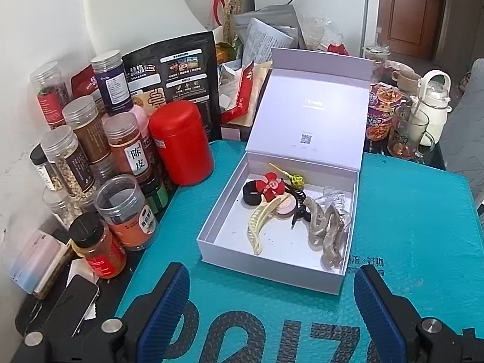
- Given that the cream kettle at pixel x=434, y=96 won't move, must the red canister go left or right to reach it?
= right
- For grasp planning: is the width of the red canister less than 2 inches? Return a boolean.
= False
